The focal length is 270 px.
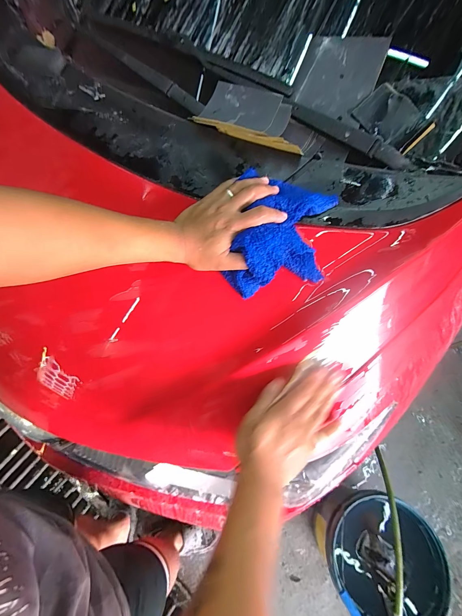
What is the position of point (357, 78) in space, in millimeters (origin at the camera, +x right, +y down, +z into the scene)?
(222, -403, 465)

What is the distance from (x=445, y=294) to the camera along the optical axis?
417 millimetres

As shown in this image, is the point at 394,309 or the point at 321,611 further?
the point at 321,611

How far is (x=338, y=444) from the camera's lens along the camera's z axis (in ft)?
1.340

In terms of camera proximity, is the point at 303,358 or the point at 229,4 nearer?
the point at 303,358

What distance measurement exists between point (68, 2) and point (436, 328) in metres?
1.224

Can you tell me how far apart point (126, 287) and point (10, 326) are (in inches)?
9.52

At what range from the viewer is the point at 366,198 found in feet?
1.322

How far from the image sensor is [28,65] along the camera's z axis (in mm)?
617

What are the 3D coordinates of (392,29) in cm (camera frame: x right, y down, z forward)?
(27.8, -47.9, 45.5)

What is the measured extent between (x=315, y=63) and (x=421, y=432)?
54.66 inches

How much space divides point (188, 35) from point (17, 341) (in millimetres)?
716

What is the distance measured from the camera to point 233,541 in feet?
0.890

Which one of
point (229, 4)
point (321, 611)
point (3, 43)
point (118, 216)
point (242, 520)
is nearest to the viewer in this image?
point (242, 520)

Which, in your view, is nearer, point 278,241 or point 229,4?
point 278,241

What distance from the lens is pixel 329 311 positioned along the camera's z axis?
38.5 centimetres

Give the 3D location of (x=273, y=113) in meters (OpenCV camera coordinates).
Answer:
(0.076, -0.352, 0.480)

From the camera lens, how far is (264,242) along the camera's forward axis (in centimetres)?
35.7

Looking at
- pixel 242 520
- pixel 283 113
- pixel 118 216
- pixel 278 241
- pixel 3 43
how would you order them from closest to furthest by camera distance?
pixel 242 520 < pixel 118 216 < pixel 278 241 < pixel 283 113 < pixel 3 43

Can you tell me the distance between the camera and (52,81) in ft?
1.964

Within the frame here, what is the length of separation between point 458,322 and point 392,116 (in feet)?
1.209

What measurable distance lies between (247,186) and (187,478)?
532 millimetres

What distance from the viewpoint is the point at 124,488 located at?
1.836ft
